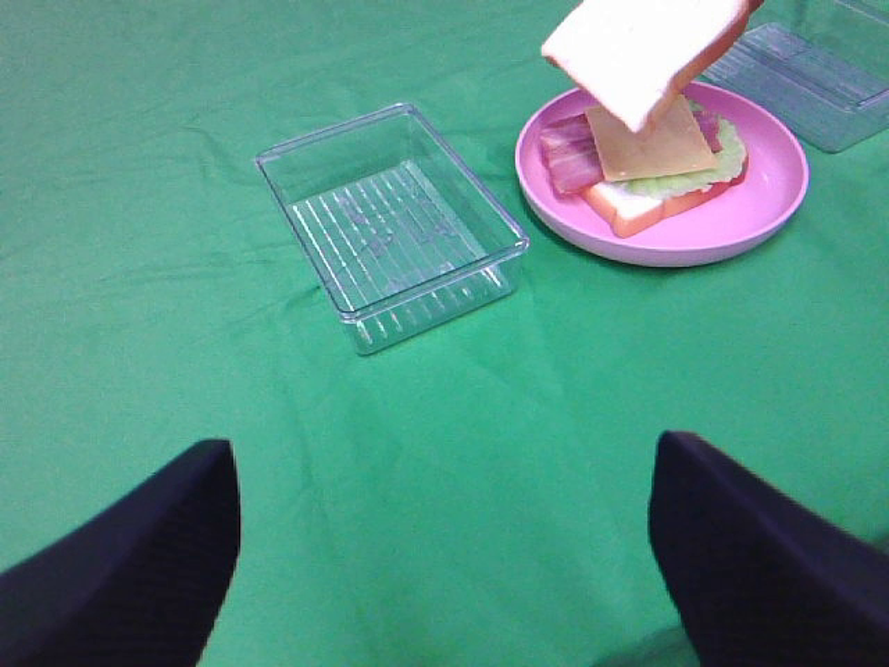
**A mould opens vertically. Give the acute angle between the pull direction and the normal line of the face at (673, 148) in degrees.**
About 6°

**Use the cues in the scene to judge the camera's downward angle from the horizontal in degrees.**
About 52°

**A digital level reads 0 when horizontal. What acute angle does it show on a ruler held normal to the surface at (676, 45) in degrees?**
About 45°

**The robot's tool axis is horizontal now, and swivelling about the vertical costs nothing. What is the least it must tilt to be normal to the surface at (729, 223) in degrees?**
About 87°

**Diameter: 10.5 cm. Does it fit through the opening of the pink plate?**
Yep

